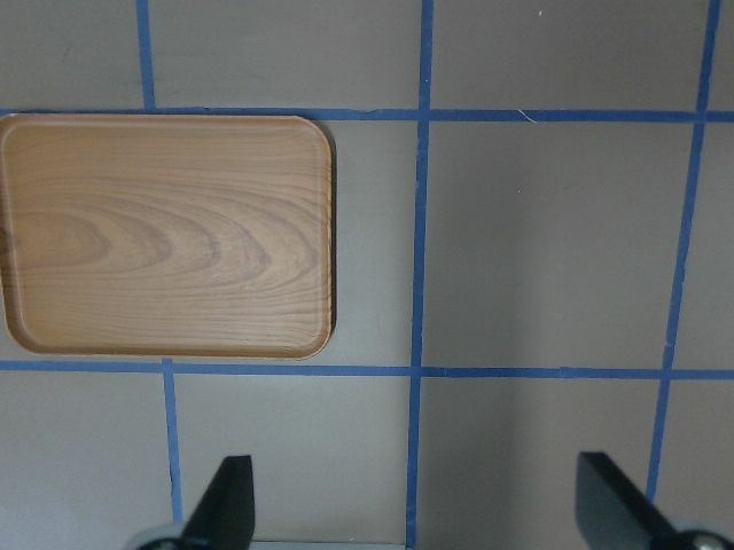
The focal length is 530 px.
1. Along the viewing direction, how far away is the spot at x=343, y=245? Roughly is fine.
49 centimeters
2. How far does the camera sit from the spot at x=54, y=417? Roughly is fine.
53 centimeters
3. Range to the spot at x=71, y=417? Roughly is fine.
53 centimeters
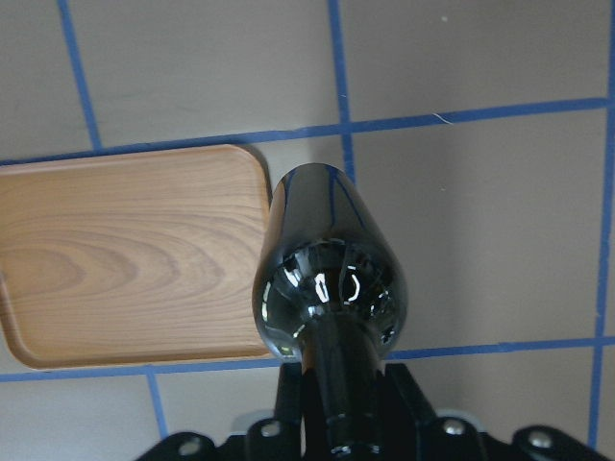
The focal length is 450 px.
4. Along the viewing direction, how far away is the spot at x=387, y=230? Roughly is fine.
45 centimeters
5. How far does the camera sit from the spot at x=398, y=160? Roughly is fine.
43 centimeters
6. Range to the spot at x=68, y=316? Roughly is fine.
49 centimeters
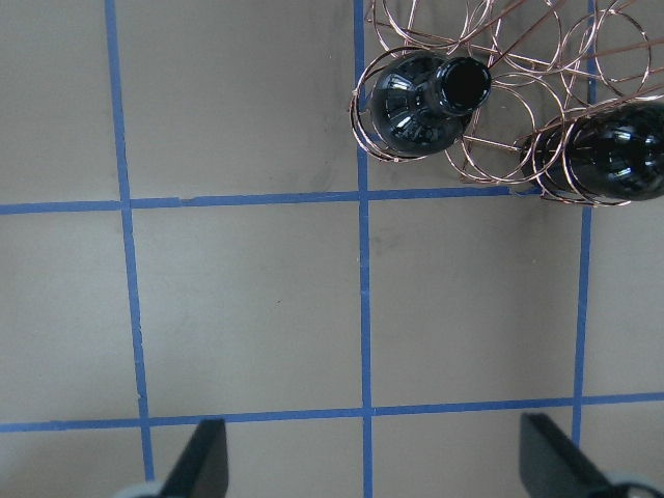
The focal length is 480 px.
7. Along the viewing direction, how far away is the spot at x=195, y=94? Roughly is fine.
48 centimeters
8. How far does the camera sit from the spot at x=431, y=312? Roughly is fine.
52 centimeters
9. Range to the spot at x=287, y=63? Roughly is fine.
48 centimeters
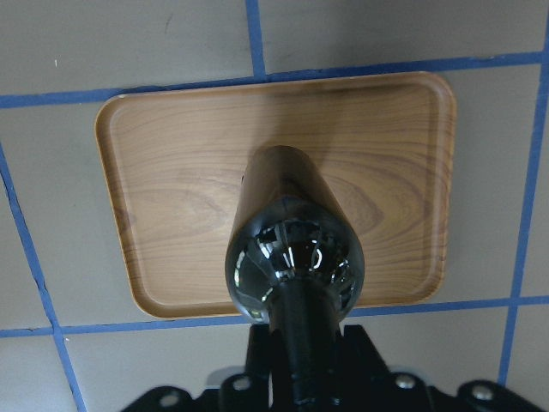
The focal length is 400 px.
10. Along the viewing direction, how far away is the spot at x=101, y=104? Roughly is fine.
35 centimeters
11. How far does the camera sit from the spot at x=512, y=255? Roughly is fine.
40 centimeters
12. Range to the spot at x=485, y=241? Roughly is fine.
39 centimeters
